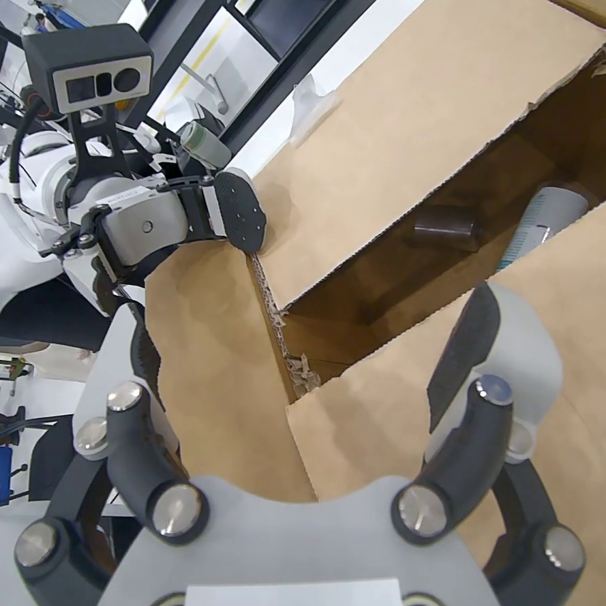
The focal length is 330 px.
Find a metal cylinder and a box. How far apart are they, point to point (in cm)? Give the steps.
Metal cylinder: pixel (448, 227), depth ≈ 28.6 cm
Box: pixel (499, 92), depth ≈ 15.8 cm
Difference in the image plane ≈ 5.7 cm
Depth difference = 28.6 − 15.8 = 12.8 cm
Total distance = √(difference in the image plane² + depth difference²) = √(5.7² + 12.8²) = 14.0 cm
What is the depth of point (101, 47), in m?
0.188
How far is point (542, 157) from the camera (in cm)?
26.9
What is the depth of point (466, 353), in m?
0.083
